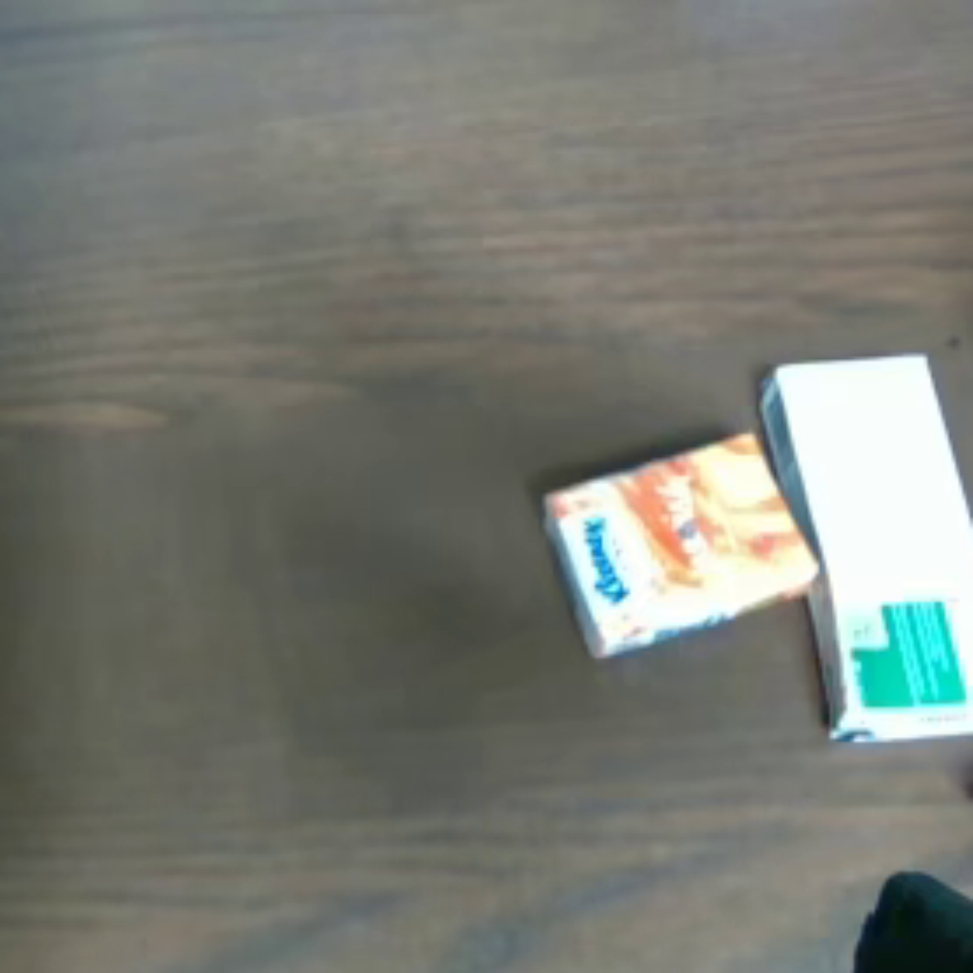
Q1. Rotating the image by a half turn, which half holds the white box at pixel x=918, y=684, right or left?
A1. left

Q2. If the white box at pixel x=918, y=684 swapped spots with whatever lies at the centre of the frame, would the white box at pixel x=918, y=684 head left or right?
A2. left

